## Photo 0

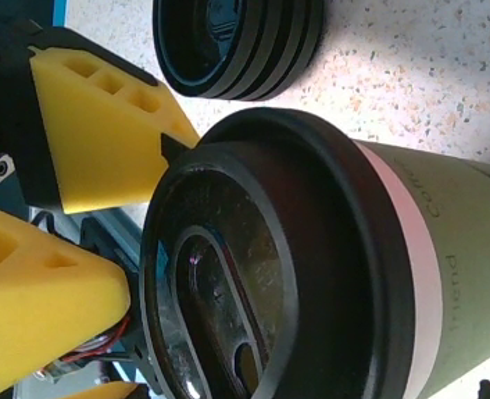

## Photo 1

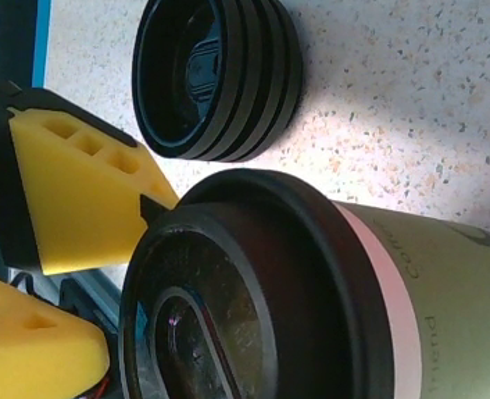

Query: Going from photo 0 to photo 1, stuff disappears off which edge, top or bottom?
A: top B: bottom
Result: B: bottom
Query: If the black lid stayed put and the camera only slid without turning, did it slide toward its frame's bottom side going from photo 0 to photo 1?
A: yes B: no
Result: B: no
